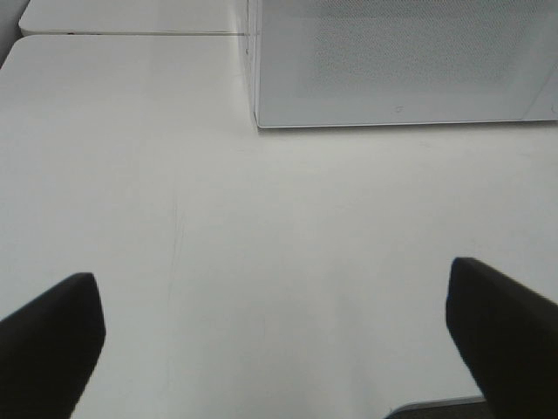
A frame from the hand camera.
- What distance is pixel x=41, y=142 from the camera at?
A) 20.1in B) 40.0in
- A
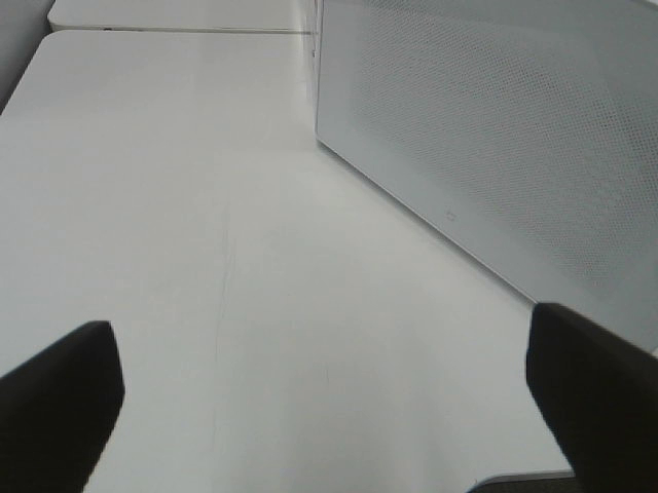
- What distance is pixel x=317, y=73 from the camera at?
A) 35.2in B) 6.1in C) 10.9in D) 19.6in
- D
